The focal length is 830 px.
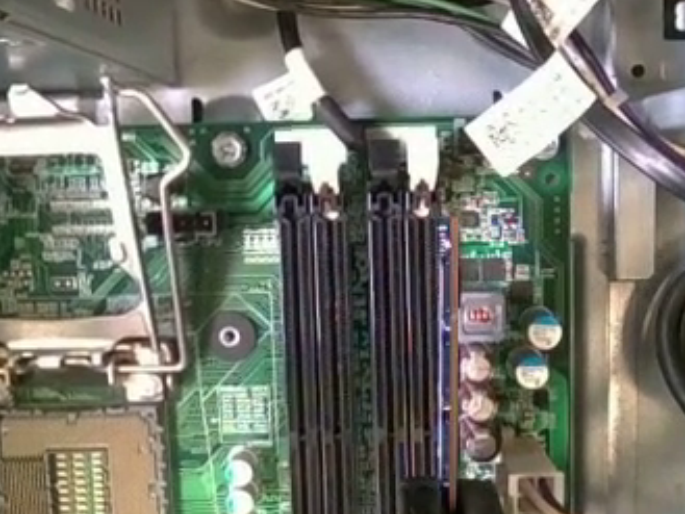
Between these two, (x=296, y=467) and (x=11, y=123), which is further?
(x=296, y=467)

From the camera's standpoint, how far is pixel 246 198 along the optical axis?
19.2 centimetres

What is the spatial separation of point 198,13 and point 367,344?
3.46 inches

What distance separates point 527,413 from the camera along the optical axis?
7.61 inches

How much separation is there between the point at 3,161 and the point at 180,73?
1.78 inches

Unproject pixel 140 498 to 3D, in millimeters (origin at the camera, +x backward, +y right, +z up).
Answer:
(-199, -48, -58)

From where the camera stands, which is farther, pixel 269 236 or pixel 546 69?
pixel 269 236

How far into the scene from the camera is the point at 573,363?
0.201 meters

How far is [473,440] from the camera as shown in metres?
0.189

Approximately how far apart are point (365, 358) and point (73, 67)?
0.089 meters

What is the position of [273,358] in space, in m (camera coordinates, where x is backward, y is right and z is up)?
(-0.196, -0.016, -0.024)

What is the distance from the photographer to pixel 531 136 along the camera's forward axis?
0.160 m

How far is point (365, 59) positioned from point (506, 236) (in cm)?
5.4

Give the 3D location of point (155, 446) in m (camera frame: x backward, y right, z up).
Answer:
(-0.197, -0.044, -0.045)

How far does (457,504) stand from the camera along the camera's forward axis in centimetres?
14.9

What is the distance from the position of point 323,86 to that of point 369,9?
0.075 ft

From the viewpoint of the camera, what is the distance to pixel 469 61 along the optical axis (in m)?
0.195

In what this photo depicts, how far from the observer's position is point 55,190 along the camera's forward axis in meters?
0.194

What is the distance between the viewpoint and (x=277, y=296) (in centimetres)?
19.4

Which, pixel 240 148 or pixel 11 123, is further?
pixel 240 148
